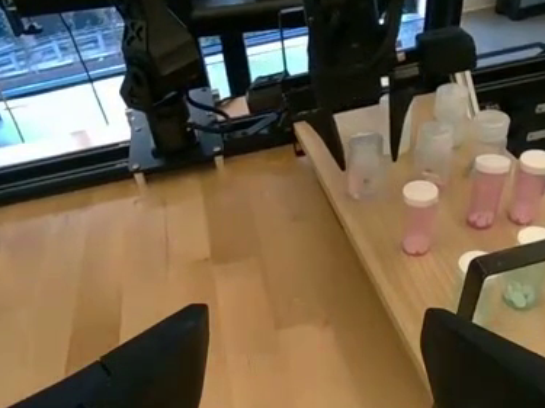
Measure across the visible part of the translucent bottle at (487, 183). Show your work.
True span ≈ 6.7 cm
Opposite edges: (477, 228), (495, 153)
Span in the image = √((495 - 477)² + (228 - 153)²) = 77 px
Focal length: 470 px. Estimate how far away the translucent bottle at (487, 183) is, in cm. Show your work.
Distance = focal length · true span / span in the image = 470 · 6.7 / 77 = 40.9 cm
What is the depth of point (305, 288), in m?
0.452
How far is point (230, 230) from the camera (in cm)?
53.0
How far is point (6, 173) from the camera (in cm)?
65.2
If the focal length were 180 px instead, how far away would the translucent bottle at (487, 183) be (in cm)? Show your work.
Distance = focal length · true span / span in the image = 180 · 6.7 / 77 = 15.7 cm
